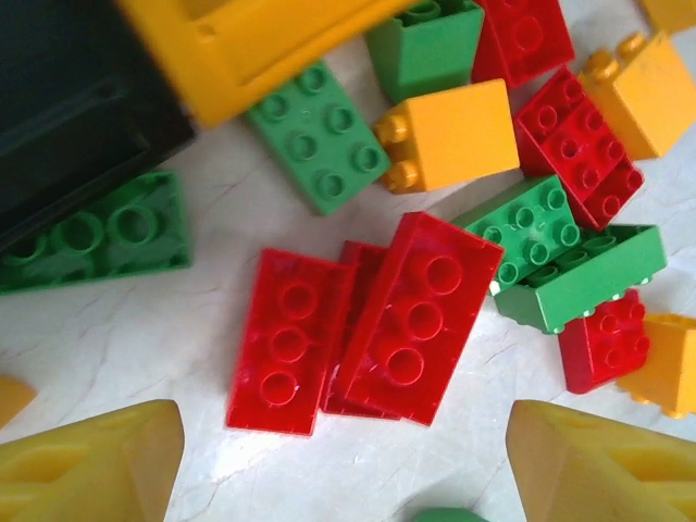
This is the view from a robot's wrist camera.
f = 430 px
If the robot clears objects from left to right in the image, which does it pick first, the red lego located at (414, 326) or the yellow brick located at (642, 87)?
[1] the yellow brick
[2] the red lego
2
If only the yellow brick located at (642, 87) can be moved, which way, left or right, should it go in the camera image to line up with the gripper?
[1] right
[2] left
2
